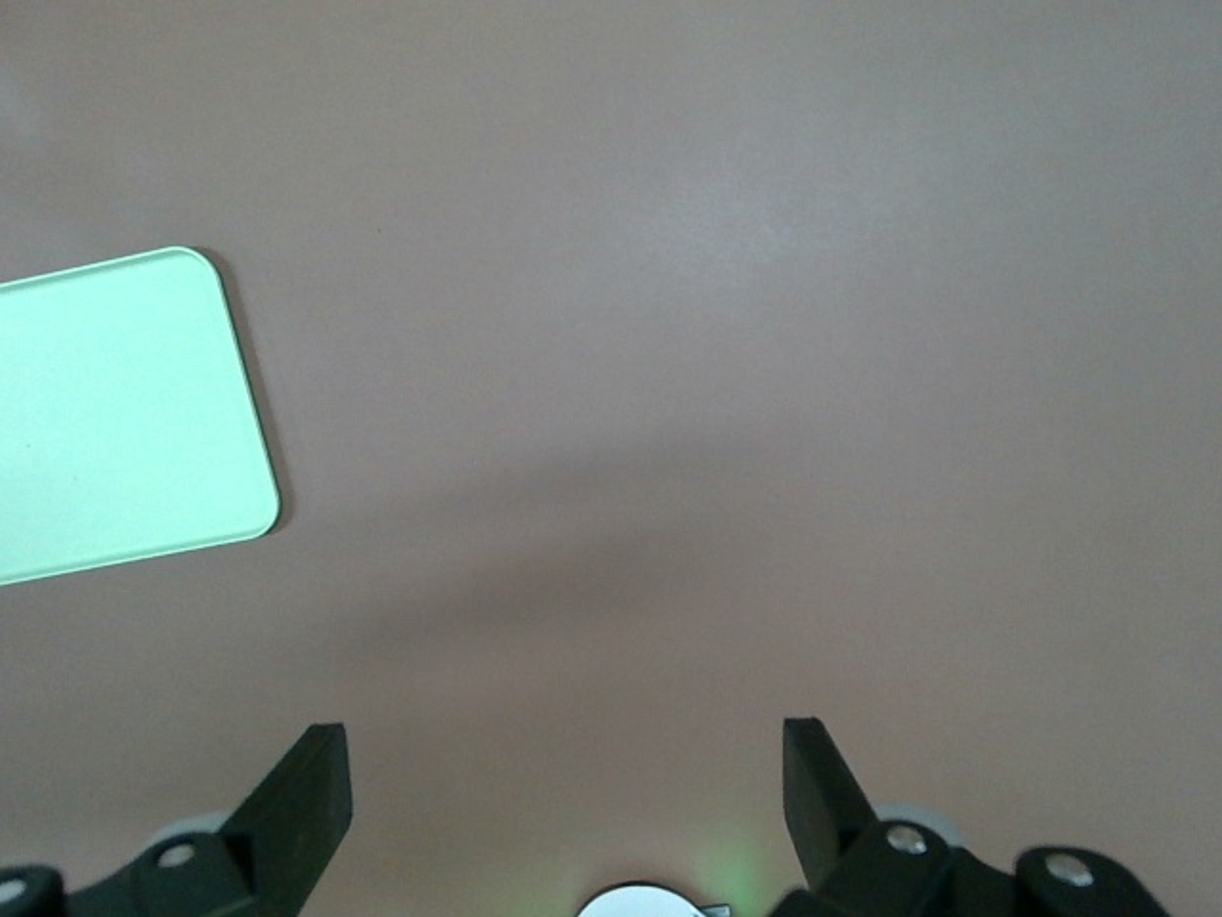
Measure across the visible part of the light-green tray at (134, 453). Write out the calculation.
Actual size: about 26.8 cm
Edge pixels: (89, 266), (142, 556)
Apparent size = sqrt((142 - 89)^2 + (556 - 266)^2) = 295 px
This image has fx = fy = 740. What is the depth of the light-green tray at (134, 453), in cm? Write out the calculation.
Distance = focal length * actual size / apparent size = 740 * 26.8 / 295 = 67.2 cm
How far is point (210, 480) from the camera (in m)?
0.680
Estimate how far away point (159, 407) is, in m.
0.670
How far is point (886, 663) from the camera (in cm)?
67.6
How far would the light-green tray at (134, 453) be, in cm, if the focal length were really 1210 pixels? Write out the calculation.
Distance = focal length * actual size / apparent size = 1210 * 26.8 / 295 = 109.9 cm
